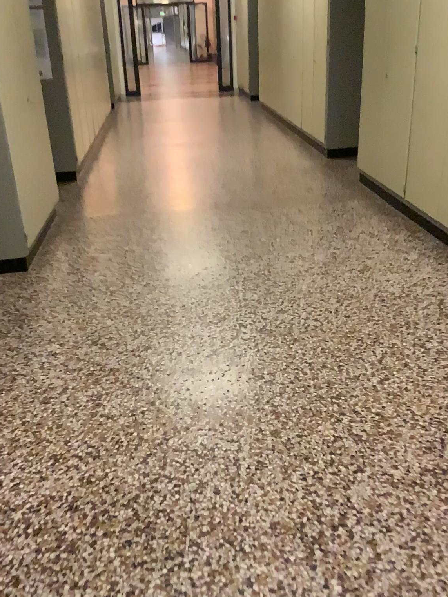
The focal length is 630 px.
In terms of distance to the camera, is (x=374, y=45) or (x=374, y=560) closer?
(x=374, y=560)

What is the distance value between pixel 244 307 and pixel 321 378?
0.81m

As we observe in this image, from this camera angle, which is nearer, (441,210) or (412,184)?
(441,210)

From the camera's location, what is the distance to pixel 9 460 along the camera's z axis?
2.18m

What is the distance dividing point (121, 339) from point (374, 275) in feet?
5.07

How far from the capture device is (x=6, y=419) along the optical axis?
2412 millimetres

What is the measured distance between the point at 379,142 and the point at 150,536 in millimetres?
3952

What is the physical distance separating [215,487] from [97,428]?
571 millimetres

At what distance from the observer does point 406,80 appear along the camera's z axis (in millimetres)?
4380

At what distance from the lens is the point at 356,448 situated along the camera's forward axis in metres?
2.17

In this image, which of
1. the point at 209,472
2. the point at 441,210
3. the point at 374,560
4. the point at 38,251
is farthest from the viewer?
the point at 38,251

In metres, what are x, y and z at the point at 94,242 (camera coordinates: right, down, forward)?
(-0.92, -0.39, 4.43)

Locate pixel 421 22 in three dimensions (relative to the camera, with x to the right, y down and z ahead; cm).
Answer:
(126, -177, 407)

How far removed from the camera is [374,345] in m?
2.85

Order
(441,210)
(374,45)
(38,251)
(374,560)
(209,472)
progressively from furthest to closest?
(374,45) > (38,251) > (441,210) > (209,472) > (374,560)

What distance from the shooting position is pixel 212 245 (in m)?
4.28

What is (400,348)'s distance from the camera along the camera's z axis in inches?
111

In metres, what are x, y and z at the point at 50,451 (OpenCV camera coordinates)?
(-0.62, 0.55, 2.22)

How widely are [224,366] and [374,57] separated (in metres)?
3.37

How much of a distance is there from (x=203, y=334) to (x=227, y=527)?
1.30m

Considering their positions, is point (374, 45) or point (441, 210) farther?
point (374, 45)

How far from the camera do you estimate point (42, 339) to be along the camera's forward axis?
3.03 m

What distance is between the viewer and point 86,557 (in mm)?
1752
